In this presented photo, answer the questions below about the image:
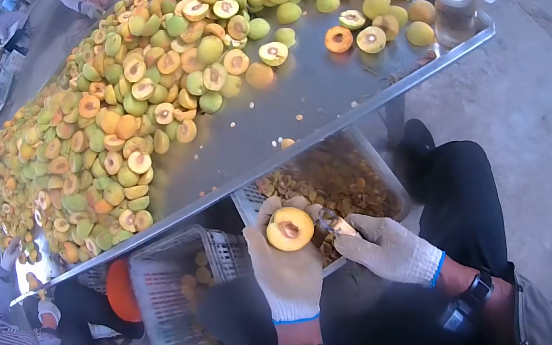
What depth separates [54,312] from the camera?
79.3cm

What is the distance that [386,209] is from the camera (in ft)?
2.572

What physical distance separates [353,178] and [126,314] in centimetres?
99.5

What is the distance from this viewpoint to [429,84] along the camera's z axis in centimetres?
94.4

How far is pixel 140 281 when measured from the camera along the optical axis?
92.0cm

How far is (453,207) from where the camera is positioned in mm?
391

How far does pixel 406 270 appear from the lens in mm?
323

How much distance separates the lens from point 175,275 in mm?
1048

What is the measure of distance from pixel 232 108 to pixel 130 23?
36.6cm

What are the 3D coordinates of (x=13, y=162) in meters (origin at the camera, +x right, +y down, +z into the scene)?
(-1.013, -0.006, 0.820)

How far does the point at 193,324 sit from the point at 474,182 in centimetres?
105.4

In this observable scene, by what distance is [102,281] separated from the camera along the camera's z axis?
3.695 feet

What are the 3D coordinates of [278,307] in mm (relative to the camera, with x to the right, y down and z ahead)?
(3, 176, 362)

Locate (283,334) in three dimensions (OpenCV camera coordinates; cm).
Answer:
(1.0, 22.5, 37.0)

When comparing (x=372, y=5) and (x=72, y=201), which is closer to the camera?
(x=372, y=5)

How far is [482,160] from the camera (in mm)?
414

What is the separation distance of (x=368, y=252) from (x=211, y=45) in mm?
585

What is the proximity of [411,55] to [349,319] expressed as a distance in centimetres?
54.4

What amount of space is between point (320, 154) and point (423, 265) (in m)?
0.650
